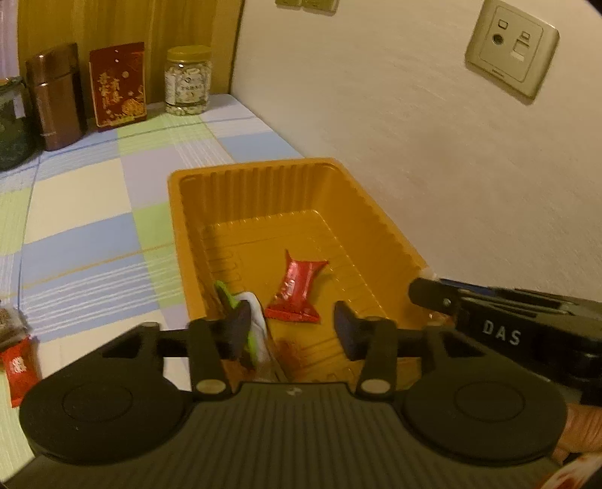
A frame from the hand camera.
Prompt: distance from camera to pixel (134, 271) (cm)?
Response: Approximately 26.4 cm

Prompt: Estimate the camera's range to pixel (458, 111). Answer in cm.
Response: Approximately 24.2 cm

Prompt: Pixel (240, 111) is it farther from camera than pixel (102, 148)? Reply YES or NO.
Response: YES

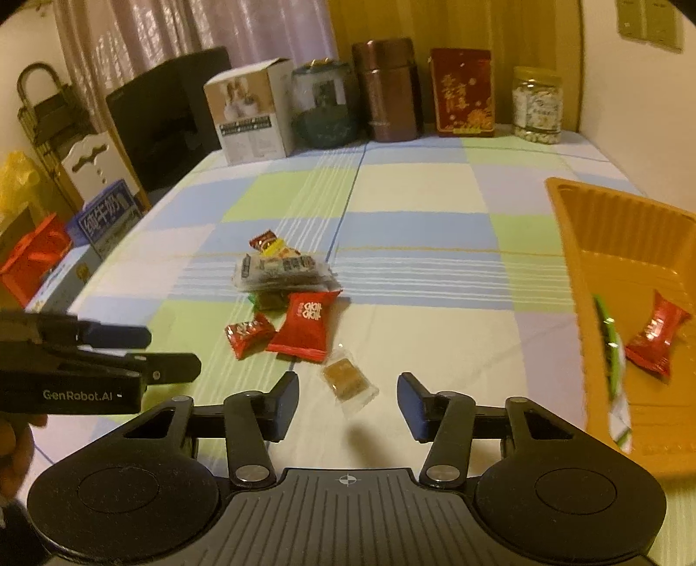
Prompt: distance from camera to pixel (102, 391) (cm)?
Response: Approximately 11.0 cm

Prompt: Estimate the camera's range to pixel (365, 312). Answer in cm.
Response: Approximately 27.1 cm

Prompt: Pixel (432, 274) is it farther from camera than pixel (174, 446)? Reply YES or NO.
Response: YES

